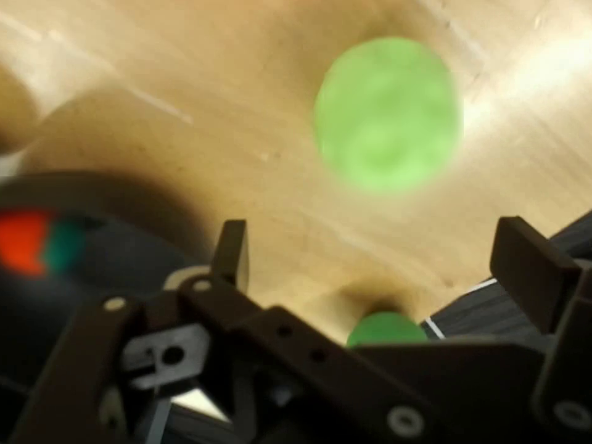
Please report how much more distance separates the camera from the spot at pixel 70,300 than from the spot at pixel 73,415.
approximately 24.9 cm
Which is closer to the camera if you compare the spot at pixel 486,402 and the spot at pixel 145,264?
the spot at pixel 486,402
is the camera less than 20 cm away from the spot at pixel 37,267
no
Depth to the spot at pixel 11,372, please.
approximately 30.7 cm
